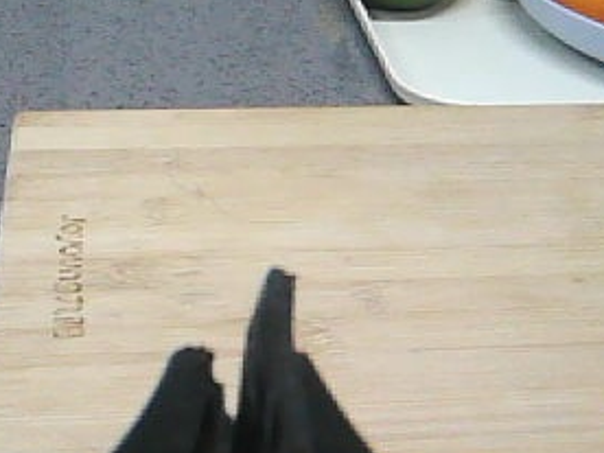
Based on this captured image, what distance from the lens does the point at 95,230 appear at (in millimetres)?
390

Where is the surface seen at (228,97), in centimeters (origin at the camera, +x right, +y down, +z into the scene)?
(-3.6, -6.3, 52.0)

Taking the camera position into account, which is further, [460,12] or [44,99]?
[460,12]

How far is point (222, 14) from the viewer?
1.989 feet

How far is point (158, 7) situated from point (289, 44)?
0.09 metres

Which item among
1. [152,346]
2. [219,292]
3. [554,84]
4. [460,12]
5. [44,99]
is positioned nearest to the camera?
[152,346]

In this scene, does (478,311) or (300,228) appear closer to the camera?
(478,311)

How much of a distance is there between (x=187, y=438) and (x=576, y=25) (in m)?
0.49

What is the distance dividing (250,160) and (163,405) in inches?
13.24

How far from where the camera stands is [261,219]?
15.98 inches

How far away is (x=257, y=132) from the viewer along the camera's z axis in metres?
0.46

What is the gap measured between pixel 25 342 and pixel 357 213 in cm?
14.0

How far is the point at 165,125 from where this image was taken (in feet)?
1.51

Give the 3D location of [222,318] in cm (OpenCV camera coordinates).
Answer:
(-2.7, 3.0, 35.6)

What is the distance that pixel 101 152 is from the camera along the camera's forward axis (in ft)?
1.43

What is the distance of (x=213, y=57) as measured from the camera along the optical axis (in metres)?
0.56

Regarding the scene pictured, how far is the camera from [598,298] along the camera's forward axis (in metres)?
0.38

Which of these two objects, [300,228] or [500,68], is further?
[500,68]

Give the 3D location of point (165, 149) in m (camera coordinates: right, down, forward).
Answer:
(-0.057, -0.032, 0.442)

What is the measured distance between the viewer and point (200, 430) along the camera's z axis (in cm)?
10.3

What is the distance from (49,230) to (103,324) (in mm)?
58

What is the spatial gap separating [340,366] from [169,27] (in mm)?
299

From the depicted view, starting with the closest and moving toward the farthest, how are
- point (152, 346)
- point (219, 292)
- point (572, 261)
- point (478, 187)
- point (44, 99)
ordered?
point (152, 346) → point (219, 292) → point (572, 261) → point (478, 187) → point (44, 99)
